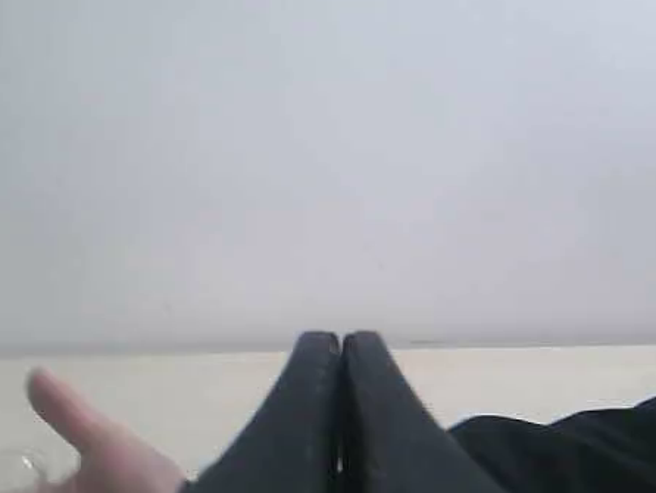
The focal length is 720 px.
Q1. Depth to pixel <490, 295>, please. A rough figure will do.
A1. around 749 mm

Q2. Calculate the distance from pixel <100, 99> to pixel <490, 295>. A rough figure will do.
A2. around 425 mm

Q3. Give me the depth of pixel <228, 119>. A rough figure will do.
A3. around 661 mm

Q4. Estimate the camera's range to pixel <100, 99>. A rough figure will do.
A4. around 646 mm

